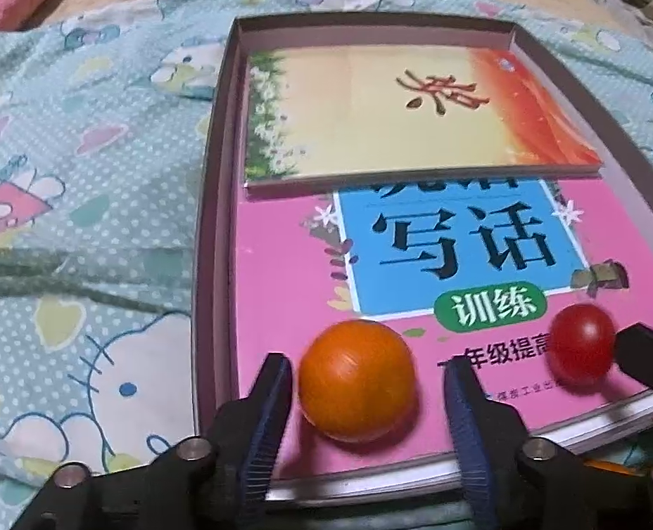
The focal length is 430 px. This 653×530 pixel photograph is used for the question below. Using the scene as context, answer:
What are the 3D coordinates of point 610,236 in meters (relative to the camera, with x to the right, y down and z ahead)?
(0.149, -0.015, 0.194)

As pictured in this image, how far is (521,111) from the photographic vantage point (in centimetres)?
24.1

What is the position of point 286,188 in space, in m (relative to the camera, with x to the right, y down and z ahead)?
(-0.020, -0.036, 0.204)

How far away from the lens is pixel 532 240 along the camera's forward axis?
0.629 feet

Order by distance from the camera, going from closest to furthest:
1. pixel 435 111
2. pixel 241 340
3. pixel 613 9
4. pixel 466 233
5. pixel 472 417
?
1. pixel 472 417
2. pixel 241 340
3. pixel 466 233
4. pixel 435 111
5. pixel 613 9

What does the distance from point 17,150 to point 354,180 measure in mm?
218

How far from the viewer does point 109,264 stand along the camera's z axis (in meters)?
0.164

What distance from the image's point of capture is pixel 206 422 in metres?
0.121

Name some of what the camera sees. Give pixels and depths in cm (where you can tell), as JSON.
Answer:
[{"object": "orange", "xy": [355, 380], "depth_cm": 11.4}, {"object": "pale blue cartoon-print quilt", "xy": [29, 209], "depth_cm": 19.0}, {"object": "shallow box", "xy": [219, 166], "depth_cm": 19.1}, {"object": "small red tomato", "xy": [584, 343], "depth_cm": 13.4}, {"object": "pink workbook", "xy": [311, 336]}]

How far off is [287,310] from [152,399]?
0.064 m

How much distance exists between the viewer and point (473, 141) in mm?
221

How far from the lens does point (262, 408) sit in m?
0.093

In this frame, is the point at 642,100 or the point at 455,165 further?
the point at 642,100

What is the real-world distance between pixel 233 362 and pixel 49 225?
112 mm

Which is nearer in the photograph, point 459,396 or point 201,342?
point 459,396

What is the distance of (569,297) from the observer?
0.565 ft

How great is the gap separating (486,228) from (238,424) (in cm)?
15.3

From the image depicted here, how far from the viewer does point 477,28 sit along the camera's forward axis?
0.292 metres
